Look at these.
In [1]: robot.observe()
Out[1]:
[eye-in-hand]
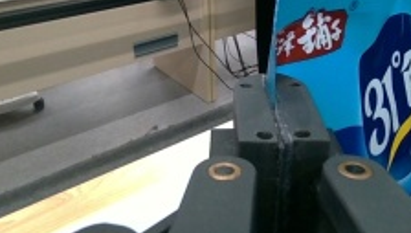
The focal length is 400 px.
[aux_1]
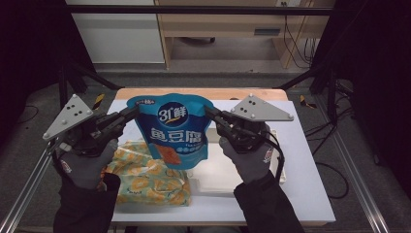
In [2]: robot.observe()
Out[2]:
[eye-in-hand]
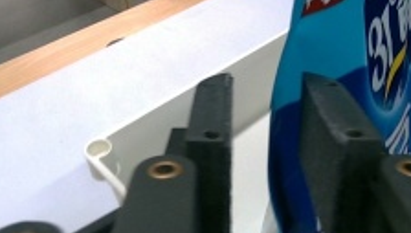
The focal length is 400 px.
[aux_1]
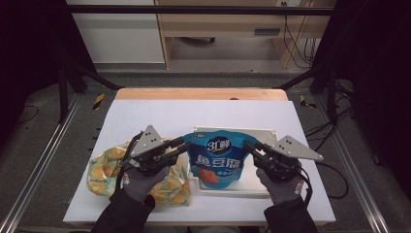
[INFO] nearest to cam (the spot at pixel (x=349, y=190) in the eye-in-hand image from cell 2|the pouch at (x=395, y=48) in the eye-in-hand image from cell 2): The spot at pixel (x=349, y=190) in the eye-in-hand image from cell 2.
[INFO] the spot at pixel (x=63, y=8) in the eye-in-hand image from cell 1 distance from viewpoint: 1.103 m.
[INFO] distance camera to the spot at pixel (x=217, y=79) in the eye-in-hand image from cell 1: 1.987 m.
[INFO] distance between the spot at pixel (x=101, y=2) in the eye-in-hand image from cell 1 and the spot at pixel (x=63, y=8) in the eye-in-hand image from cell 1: 0.111 m.
